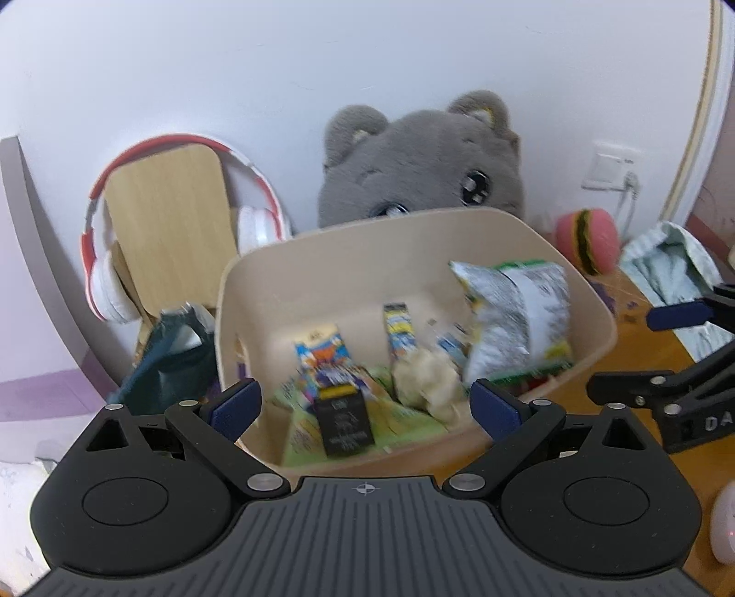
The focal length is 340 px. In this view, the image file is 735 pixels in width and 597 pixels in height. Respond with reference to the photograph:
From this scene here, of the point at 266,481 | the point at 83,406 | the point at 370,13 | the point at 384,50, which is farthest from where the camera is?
the point at 83,406

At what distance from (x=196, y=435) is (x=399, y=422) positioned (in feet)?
0.613

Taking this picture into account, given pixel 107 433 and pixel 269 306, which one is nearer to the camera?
pixel 107 433

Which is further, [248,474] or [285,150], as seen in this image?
[285,150]

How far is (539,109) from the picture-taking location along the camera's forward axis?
1.244 ft

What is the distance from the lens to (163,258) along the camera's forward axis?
0.334m

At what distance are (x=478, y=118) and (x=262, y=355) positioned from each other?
36.3 centimetres

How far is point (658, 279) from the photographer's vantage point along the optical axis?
1.691 ft

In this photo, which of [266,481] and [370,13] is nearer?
[266,481]

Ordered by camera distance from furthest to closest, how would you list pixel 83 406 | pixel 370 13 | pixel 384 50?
pixel 83 406 > pixel 384 50 > pixel 370 13

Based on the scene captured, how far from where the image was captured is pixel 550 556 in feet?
0.124

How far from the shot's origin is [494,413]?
11.2 centimetres

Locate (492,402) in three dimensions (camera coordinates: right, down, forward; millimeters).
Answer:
(45, 34, 114)

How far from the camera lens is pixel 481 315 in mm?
258

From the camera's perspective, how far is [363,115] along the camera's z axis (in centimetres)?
31.8

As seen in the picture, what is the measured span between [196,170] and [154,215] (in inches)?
2.69

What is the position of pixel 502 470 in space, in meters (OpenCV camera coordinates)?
(0.029, 0.035, 0.064)

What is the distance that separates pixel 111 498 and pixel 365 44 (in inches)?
15.57

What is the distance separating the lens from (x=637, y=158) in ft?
1.562

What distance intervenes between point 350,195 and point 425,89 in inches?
6.26

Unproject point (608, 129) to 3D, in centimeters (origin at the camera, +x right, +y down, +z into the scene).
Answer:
(41.3, -30.6, 42.1)

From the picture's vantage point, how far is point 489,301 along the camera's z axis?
0.798ft

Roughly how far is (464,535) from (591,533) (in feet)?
0.077
